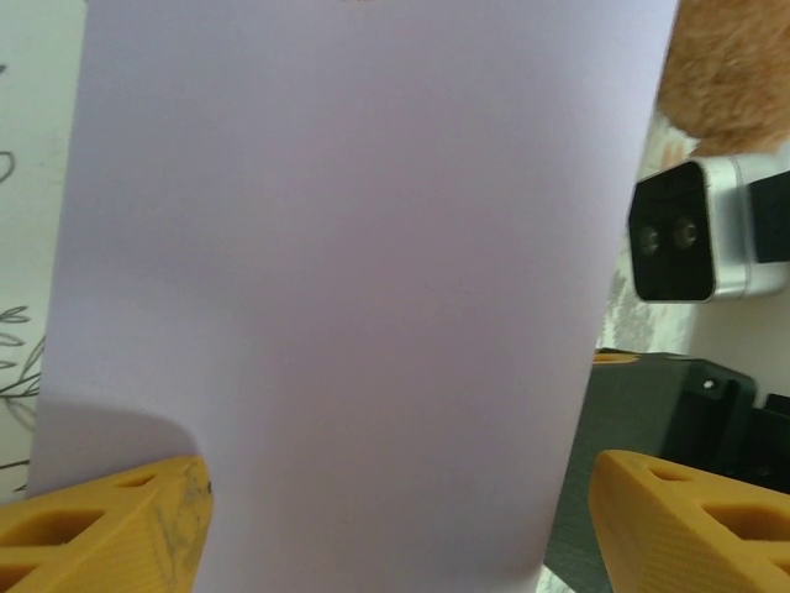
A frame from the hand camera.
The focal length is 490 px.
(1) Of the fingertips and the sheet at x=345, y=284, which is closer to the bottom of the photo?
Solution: the fingertips
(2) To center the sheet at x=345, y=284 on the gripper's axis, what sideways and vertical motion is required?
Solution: 1.0 centimeters to the left, 3.6 centimeters up
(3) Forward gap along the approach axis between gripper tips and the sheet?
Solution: 0.9 centimeters
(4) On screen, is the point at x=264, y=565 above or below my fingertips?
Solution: below
